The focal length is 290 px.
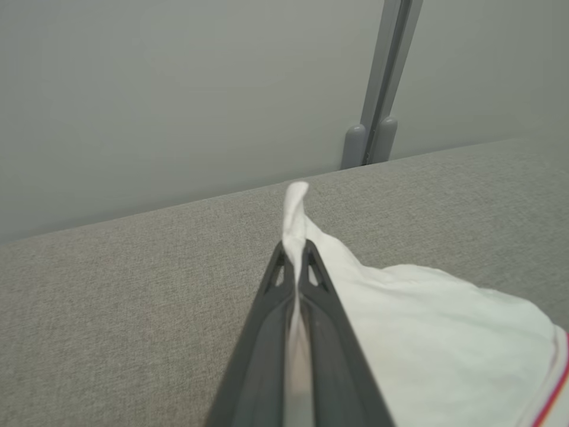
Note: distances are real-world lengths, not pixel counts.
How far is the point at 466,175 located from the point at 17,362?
360mm

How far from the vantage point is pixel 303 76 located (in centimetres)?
43.3

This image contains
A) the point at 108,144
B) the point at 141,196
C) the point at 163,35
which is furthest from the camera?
the point at 141,196

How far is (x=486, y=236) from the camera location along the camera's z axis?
0.213 metres

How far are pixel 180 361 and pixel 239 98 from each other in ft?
1.208

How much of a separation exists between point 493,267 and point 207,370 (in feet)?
0.633

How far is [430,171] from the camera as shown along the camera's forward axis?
0.277m

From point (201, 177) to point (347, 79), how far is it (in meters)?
0.293

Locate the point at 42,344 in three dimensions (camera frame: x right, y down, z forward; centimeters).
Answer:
(-13.9, 7.5, 17.2)

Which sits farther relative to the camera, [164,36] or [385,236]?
[164,36]

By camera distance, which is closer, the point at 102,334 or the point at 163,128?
the point at 102,334

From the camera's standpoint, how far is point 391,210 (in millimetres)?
237

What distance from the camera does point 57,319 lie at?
0.600 feet

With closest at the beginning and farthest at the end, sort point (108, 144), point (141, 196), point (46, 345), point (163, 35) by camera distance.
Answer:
point (46, 345)
point (163, 35)
point (108, 144)
point (141, 196)

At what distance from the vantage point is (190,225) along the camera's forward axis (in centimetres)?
23.7

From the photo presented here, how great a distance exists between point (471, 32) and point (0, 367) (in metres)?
0.665

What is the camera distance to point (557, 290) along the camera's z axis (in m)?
0.179

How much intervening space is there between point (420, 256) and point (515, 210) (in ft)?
0.356

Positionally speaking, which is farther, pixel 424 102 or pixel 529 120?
pixel 529 120

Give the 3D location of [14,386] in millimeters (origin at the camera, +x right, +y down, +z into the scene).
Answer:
(-142, 91, 156)

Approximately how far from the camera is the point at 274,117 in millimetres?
472

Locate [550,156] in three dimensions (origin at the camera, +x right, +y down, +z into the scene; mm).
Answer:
(293, -63, 298)

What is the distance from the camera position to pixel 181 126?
1.448ft
